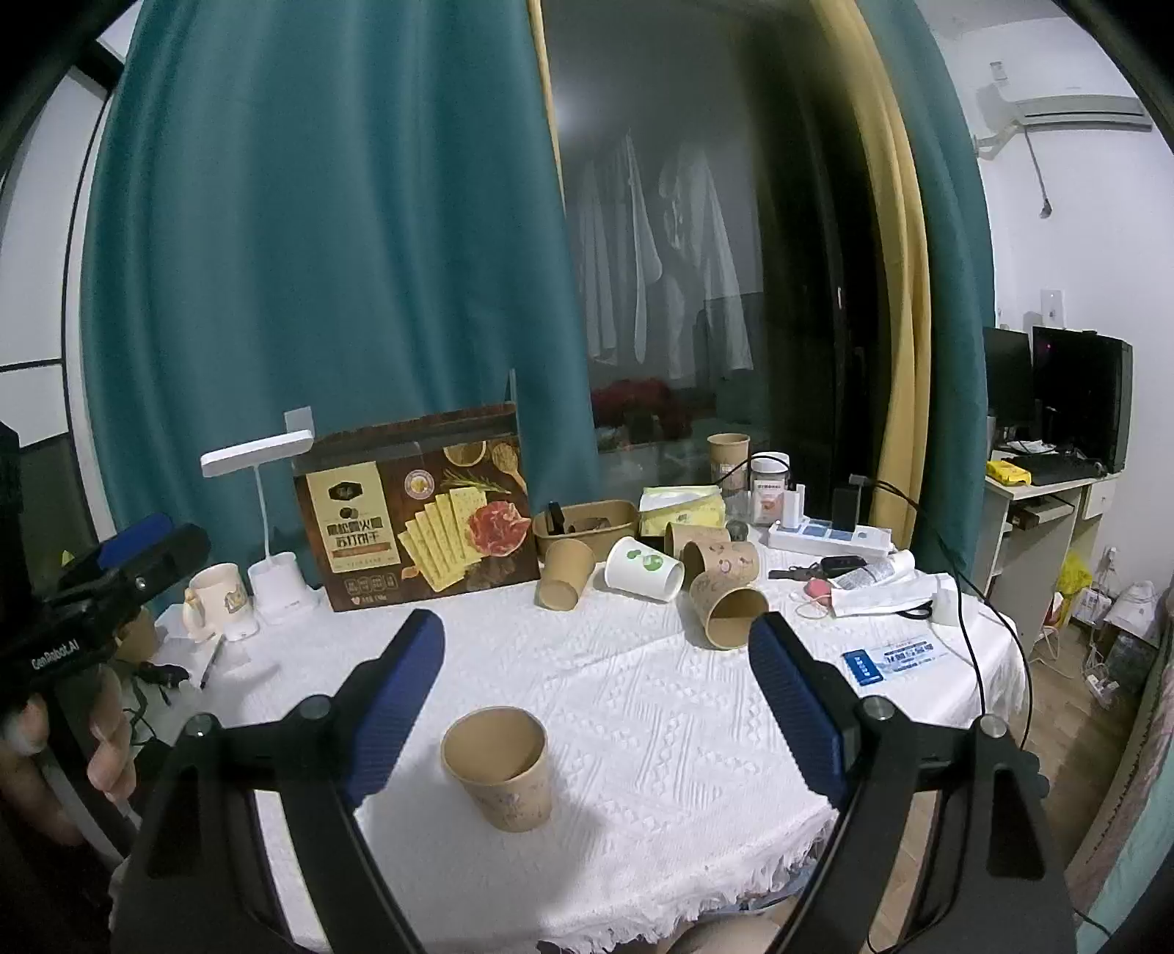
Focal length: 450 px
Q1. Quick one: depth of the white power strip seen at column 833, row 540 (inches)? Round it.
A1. around 23 in

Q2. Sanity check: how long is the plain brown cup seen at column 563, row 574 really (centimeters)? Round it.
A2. around 10 cm

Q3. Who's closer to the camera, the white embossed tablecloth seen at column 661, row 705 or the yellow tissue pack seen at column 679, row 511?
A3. the white embossed tablecloth

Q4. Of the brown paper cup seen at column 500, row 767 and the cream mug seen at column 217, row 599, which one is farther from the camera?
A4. the cream mug

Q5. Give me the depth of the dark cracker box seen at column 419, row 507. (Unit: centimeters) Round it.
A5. around 59 cm

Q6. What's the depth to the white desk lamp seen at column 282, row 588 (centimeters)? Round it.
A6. around 58 cm

